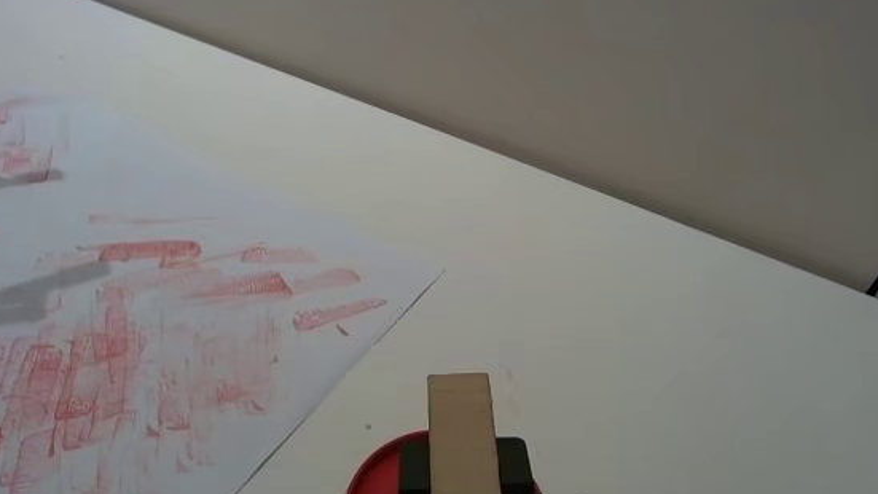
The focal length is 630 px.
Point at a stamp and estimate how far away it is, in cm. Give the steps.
Position in the image: (462, 462)
Opposite edges: (430, 473), (500, 471)
Apparent size = sqrt((500 - 430)^2 + (473 - 471)^2) = 70 px
True size: about 1.7 cm
Distance = focal length * true size / apparent size = 630 * 1.7 / 70 = 15.3 cm
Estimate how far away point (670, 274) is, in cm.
31.8
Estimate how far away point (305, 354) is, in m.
0.244
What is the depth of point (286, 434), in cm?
21.6
